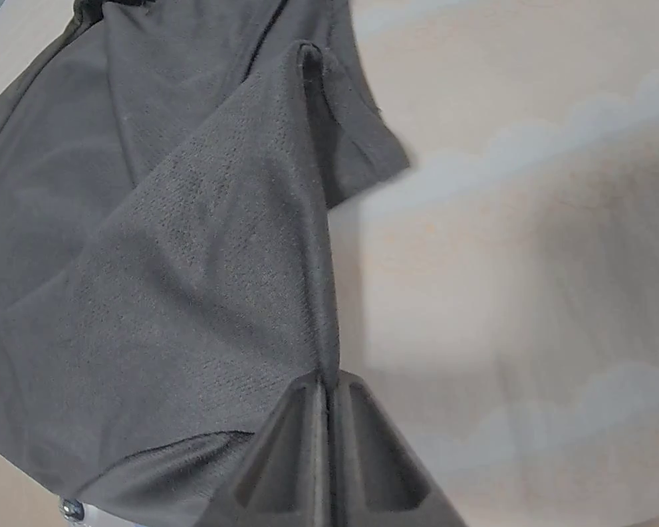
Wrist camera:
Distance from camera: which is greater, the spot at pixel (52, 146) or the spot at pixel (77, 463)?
The spot at pixel (52, 146)
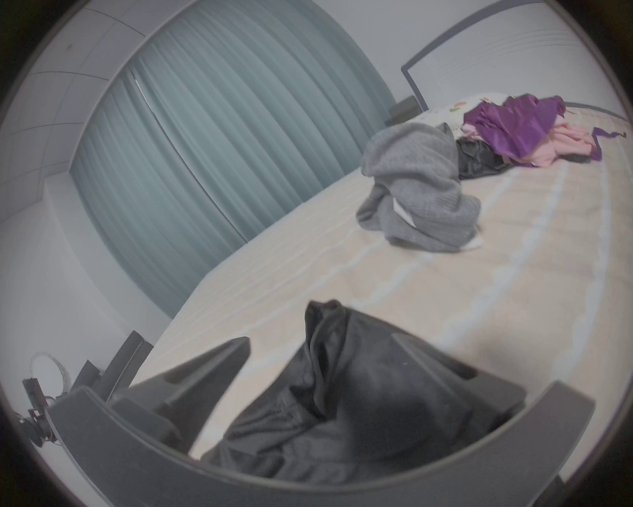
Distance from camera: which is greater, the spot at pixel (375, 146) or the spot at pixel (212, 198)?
The spot at pixel (212, 198)
